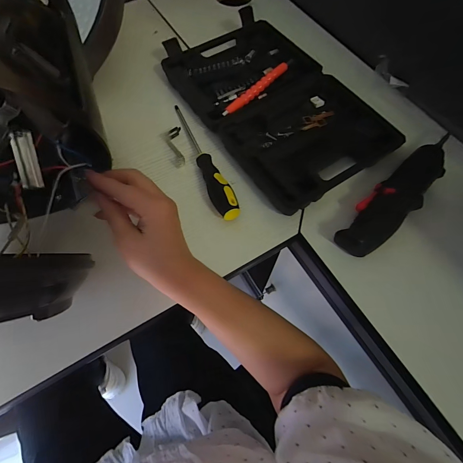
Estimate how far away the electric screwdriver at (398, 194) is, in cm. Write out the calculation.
Edges: (337, 246), (449, 136)
Real span parallel to the image plane ≈ 20.2 cm
Span in the image = √((449 − 337)² + (246 − 136)²) = 157 px
Focal length ≈ 280 px
Depth = focal length × real span / span in the image = 280 × 20.2 / 157 = 36.0 cm
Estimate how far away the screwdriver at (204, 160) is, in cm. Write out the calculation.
Edges: (176, 105), (234, 220)
Real span parallel to the image plane ≈ 18.0 cm
Span in the image = √((234 − 176)² + (220 − 105)²) = 129 px
Depth = focal length × real span / span in the image = 280 × 18.0 / 129 = 39.1 cm
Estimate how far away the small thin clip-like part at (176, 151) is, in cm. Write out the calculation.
Edges: (172, 127), (178, 167)
Real span parallel to the image plane ≈ 5.7 cm
Span in the image = √((178 − 172)² + (167 − 127)²) = 40 px
Depth = focal length × real span / span in the image = 280 × 5.7 / 40 = 39.9 cm
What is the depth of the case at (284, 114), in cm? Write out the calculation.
Edges: (165, 40), (307, 207)
Real span parallel to the image plane ≈ 33.8 cm
Span in the image = √((307 − 165)² + (207 − 40)²) = 219 px
Depth = focal length × real span / span in the image = 280 × 33.8 / 219 = 43.2 cm
